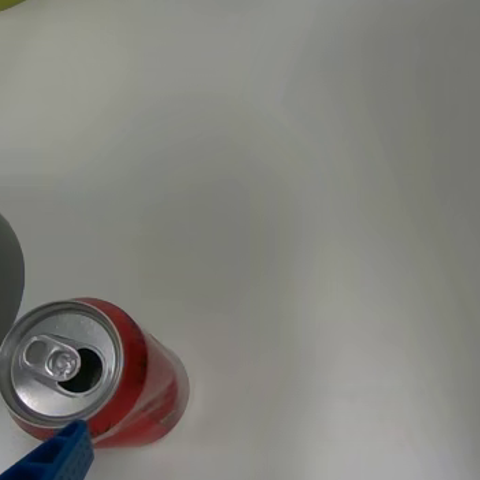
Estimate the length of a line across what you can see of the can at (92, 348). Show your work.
True size ≈ 6.1 cm
Opposite edges: (92, 298), (92, 439)
Size in pixels = 439 - 298 = 141 px
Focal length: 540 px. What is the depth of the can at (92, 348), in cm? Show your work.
Distance = focal length · true size / size in pixels = 540 · 6.1 / 141 = 23.4 cm
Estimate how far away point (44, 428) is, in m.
0.219
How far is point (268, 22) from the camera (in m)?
0.437
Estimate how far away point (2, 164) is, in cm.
39.8
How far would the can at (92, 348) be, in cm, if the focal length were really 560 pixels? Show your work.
Distance = focal length · true size / size in pixels = 560 · 6.1 / 141 = 24.2 cm
